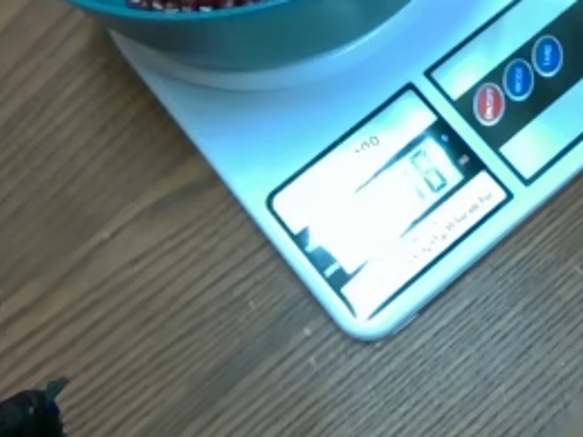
Point (581, 57) or point (41, 305), farther from camera?
point (41, 305)
Give me the depth of point (294, 202).
~0.258m
For this image, determine the depth of point (234, 355).
~0.267m
What's the 3D distance point (297, 97) to point (234, 355)?
~0.094m
Say the depth of point (297, 97).
~0.267m
I'd like the distance from the camera to point (404, 193).
~0.250m
Point (41, 305) from point (158, 90), distance?
~0.090m
